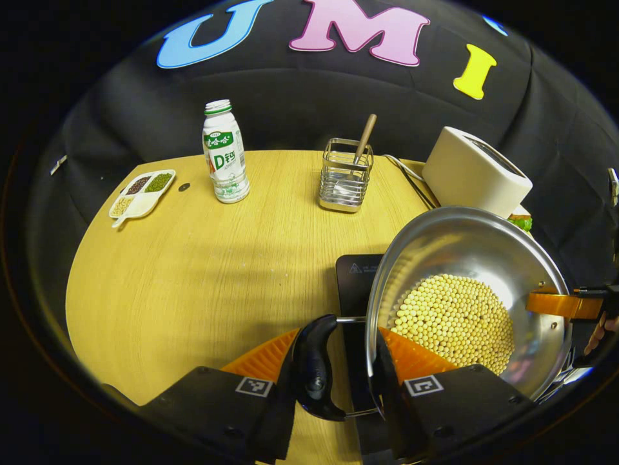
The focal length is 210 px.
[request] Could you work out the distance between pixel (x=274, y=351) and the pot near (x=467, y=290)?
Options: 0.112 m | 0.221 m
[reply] 0.221 m
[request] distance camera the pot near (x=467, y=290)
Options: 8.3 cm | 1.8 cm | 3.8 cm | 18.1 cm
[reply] 18.1 cm
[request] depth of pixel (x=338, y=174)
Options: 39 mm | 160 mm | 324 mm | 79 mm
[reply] 324 mm
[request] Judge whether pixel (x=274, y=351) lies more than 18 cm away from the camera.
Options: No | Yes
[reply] No
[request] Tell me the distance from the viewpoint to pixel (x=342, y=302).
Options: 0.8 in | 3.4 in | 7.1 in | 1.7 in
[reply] 7.1 in
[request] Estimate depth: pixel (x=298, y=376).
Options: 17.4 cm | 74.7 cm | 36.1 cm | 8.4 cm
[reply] 8.4 cm
